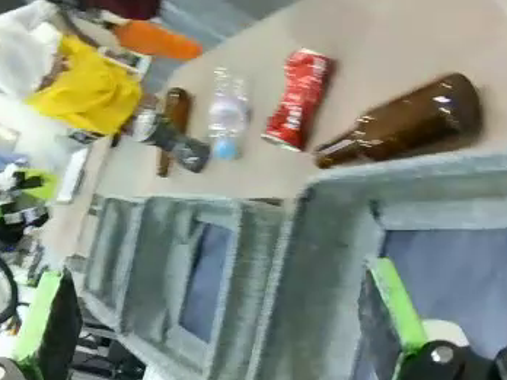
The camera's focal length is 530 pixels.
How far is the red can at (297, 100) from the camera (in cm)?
66.2
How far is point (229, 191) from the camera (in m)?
0.795
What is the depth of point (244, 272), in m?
0.519
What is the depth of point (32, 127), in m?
5.867
